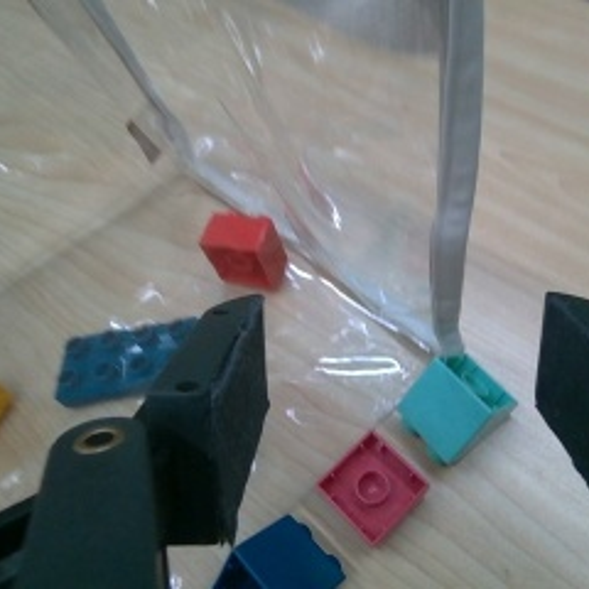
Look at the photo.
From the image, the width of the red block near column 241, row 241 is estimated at 3.9 centimeters.
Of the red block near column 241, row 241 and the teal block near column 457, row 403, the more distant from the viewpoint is the red block.
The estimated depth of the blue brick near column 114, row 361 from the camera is 23.9 centimeters.
